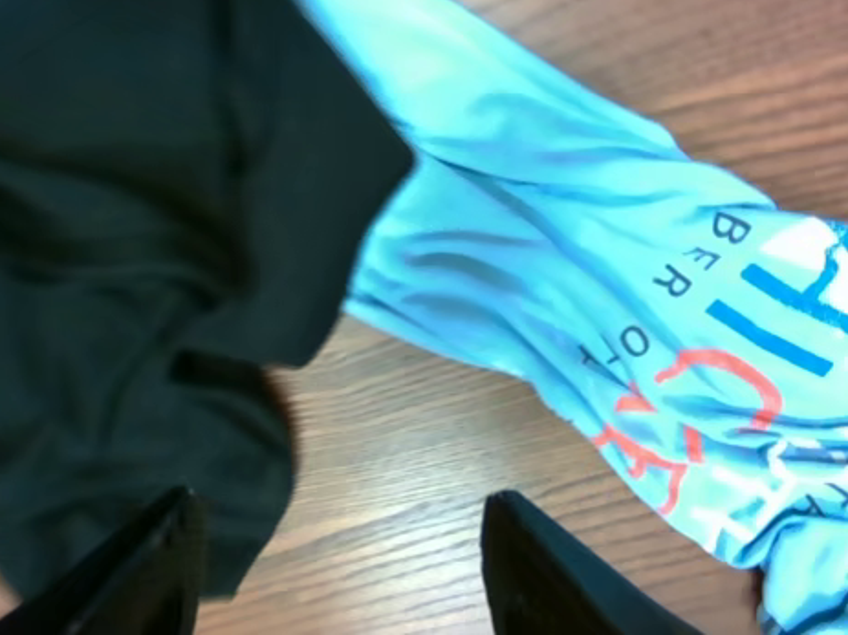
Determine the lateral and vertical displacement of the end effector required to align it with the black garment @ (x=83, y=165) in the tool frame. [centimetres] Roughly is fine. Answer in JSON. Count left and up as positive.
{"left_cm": 12, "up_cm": 2}
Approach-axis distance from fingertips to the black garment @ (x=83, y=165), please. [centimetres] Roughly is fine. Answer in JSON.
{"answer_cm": 20}
